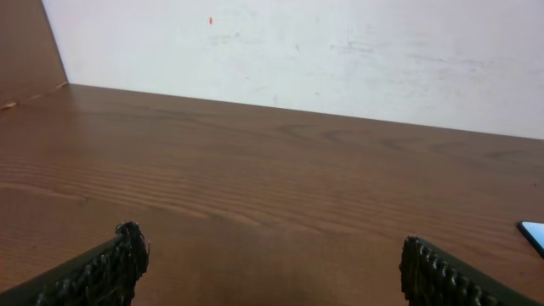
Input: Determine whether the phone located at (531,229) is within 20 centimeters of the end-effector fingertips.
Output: No.
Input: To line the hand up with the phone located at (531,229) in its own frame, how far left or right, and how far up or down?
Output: Right 32.3 centimeters, then down 16.4 centimeters.
